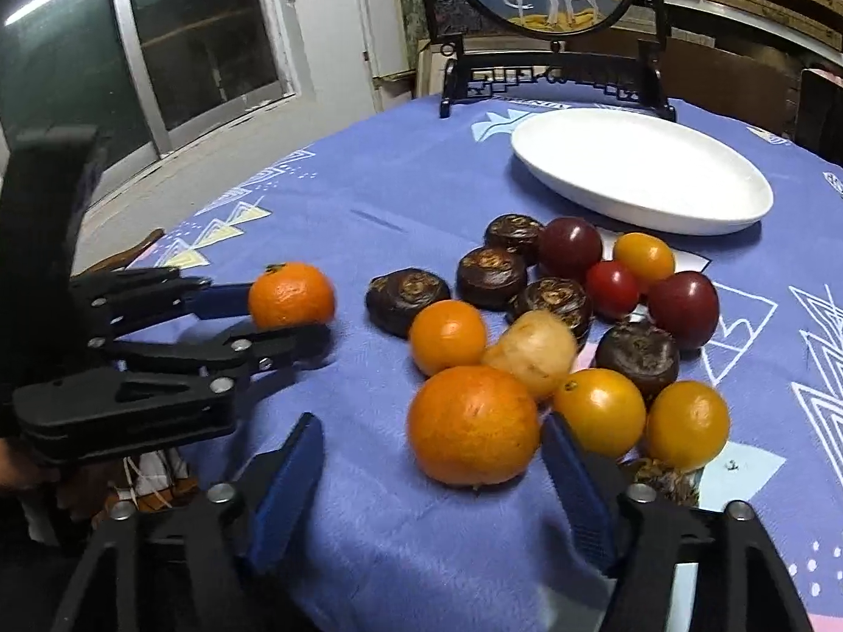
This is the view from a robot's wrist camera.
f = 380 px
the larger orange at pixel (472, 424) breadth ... 0.04 meters
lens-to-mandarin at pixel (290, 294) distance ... 0.16 meters
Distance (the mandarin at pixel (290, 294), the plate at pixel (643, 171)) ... 0.33 meters
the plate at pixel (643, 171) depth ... 0.30 meters
